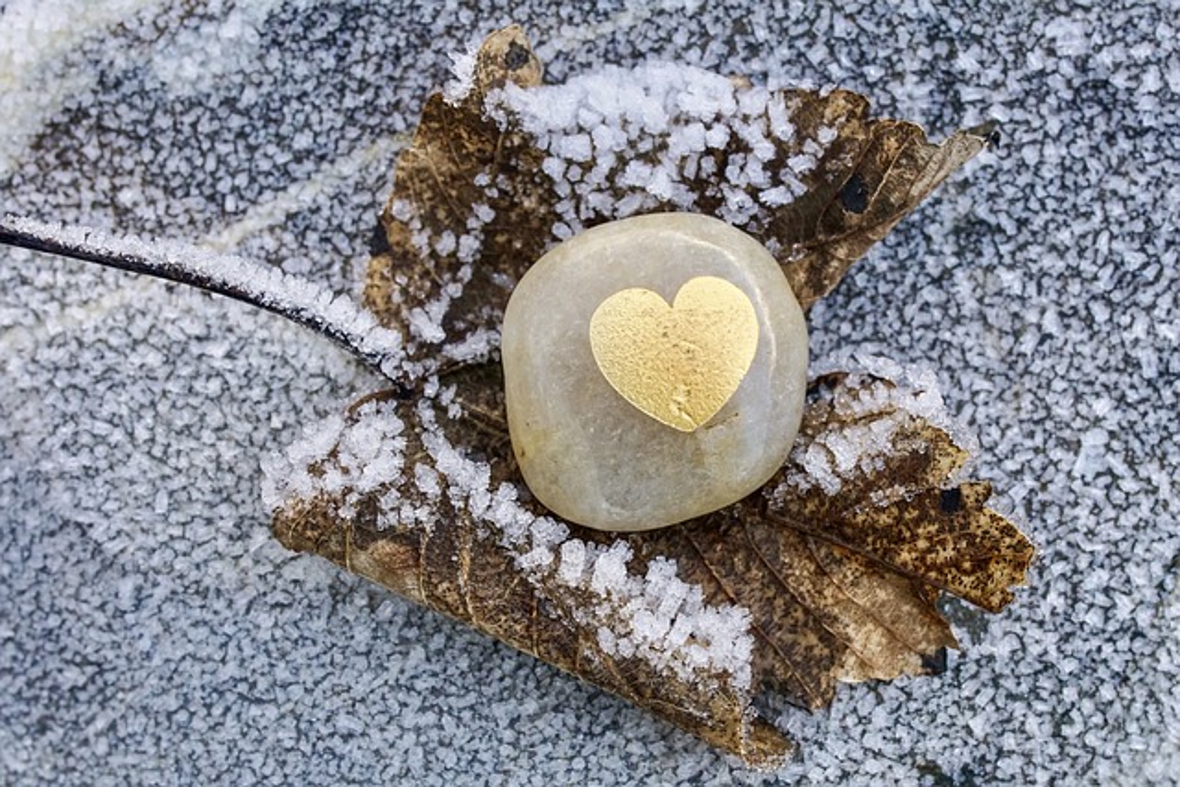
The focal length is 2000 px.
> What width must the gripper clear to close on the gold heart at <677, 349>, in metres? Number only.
0.017
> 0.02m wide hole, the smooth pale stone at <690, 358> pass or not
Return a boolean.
False
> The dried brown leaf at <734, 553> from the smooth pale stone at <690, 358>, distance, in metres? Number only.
0.027
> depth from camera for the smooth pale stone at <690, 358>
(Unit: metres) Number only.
0.209
